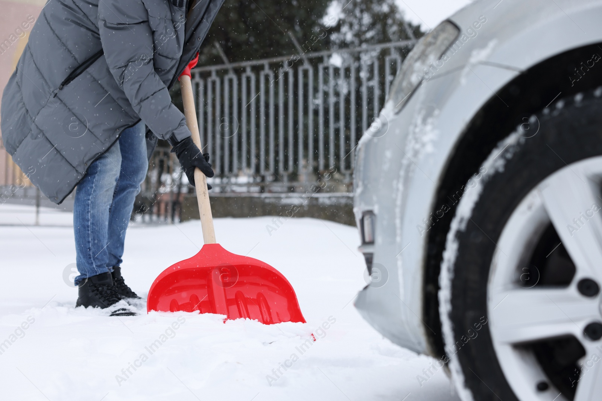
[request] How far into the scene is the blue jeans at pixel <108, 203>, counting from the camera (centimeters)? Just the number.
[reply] 183.3
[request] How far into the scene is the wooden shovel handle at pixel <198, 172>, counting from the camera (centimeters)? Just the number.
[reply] 178.1
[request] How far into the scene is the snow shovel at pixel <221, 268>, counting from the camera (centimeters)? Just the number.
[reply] 170.9
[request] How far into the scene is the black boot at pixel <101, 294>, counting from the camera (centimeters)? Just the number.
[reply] 178.1
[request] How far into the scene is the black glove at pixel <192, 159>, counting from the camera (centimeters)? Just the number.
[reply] 174.9
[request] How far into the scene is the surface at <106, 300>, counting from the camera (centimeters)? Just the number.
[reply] 177.4
